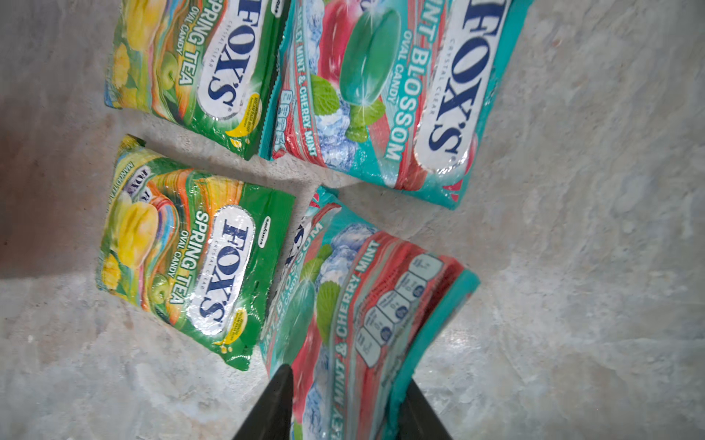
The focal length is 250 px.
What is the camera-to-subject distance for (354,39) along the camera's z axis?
151 millimetres

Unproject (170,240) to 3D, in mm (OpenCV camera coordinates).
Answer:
(-132, 2, 193)

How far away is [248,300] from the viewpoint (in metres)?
0.193

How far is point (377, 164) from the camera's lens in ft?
0.541

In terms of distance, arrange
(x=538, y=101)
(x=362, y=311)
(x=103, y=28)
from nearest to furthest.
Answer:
(x=362, y=311), (x=538, y=101), (x=103, y=28)

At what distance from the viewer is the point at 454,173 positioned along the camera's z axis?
0.149 m

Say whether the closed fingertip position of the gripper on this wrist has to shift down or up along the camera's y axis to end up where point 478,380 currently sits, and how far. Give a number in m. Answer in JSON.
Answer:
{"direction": "down", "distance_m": 0.046}

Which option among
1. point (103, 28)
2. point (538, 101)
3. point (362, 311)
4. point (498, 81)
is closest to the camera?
point (362, 311)

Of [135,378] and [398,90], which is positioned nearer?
[398,90]

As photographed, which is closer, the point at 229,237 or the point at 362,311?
the point at 362,311

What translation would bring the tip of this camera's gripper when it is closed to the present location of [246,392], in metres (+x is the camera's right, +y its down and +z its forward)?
(-0.081, 0.077, 0.124)

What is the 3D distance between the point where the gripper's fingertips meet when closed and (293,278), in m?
0.079

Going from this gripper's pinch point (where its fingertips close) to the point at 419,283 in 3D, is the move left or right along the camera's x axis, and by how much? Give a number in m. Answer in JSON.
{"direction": "right", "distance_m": 0.027}

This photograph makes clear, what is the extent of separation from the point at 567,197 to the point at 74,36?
0.444m

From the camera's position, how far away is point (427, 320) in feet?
0.242

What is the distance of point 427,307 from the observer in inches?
3.02

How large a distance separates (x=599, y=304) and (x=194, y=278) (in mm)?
283

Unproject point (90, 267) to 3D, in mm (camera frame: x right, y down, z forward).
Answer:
(-252, 27, 250)

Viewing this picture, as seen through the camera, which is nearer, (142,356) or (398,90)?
(398,90)

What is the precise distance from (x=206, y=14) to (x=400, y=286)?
0.227 m

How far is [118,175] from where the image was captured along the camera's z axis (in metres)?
0.201

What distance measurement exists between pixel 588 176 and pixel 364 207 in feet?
0.474

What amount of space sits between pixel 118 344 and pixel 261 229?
0.200 metres

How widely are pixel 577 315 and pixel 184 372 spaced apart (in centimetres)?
31.8

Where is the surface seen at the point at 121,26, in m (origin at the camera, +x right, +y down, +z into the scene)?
(-0.168, -0.153, 0.192)

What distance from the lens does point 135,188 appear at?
0.641ft

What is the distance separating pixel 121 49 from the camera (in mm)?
193
